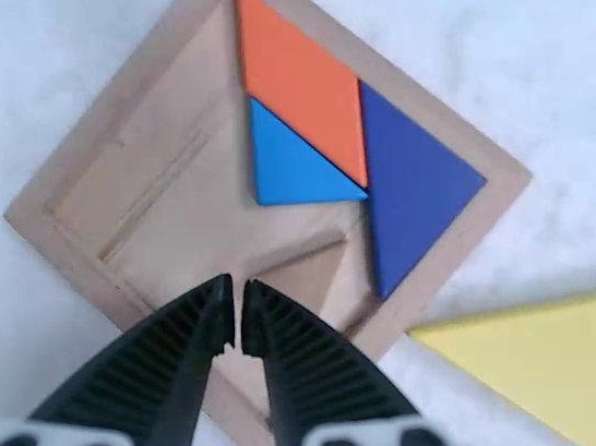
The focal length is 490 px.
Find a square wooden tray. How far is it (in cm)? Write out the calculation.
Pixel: (121, 95)
Edge pixels: (112, 79), (416, 323)
Size in pixels = sqrt((416 - 112)^2 + (323 - 79)^2) = 390 px
Actual size ≈ 12.6 cm
Depth = focal length * actual size / size in pixels = 490 * 12.6 / 390 = 15.8 cm
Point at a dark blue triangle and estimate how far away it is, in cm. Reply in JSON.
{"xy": [410, 188], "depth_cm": 14.9}
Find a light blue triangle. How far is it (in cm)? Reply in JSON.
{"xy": [291, 164], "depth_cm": 15.6}
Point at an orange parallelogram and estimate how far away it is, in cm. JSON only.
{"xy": [301, 77], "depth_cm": 15.5}
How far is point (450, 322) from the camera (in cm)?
15.4
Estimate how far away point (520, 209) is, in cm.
15.1
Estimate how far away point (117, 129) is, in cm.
16.5
